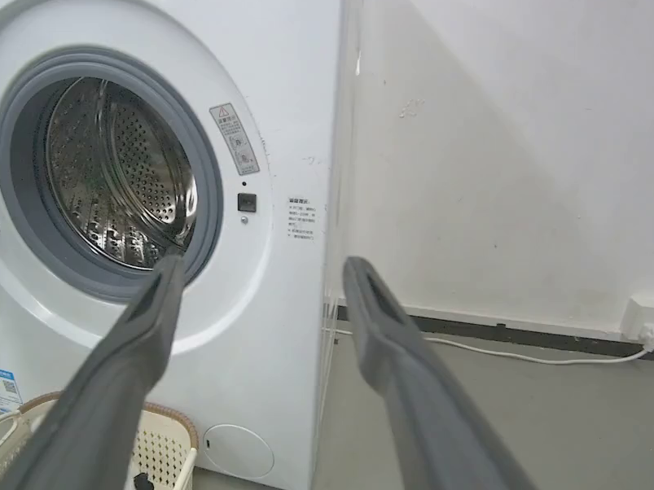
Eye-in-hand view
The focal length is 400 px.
Locate the bare steel drum with one point. If it isn't there, say "None". -> 116,177
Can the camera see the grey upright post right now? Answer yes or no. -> no
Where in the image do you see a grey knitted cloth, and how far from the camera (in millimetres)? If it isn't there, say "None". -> None
How far off is point 262,302 from whoever took this picture, in millimetres? -> 487mm
